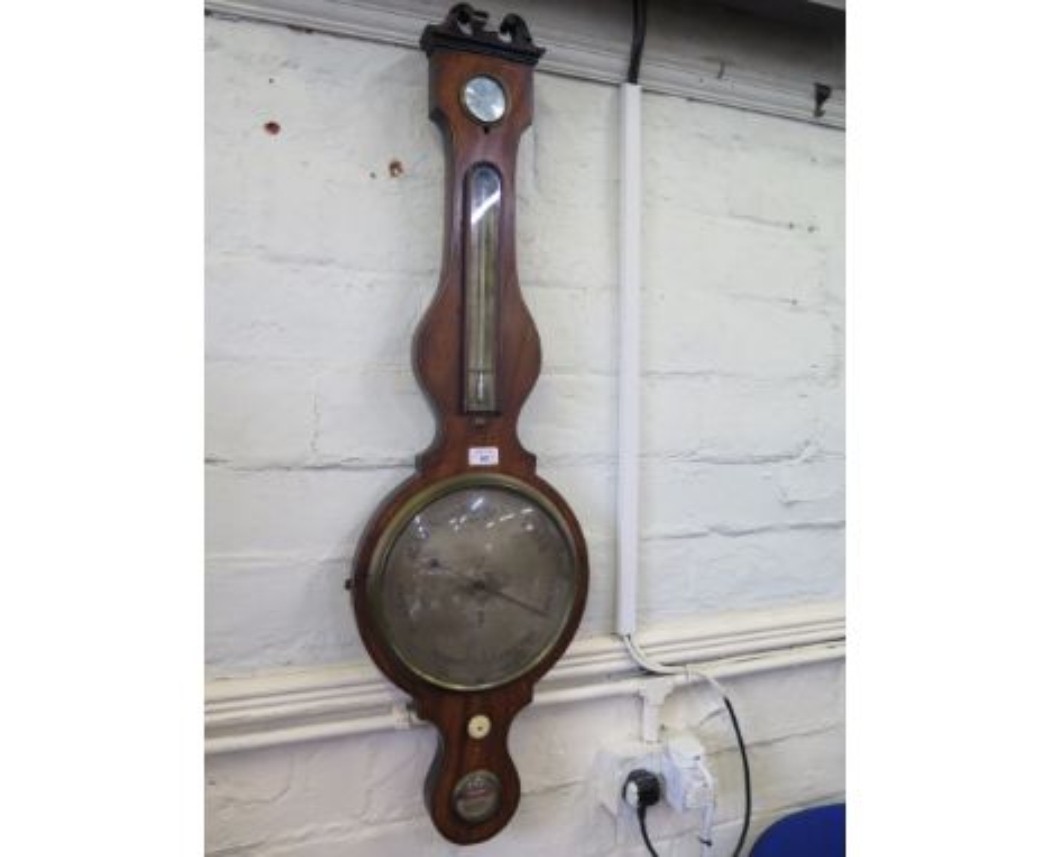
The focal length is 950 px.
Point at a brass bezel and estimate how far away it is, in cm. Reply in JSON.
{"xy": [425, 503], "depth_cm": 111.2}
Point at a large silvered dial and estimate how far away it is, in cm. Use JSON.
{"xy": [476, 584], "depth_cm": 113.6}
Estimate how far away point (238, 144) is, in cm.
110.5
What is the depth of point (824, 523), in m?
1.442
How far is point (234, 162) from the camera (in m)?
1.103
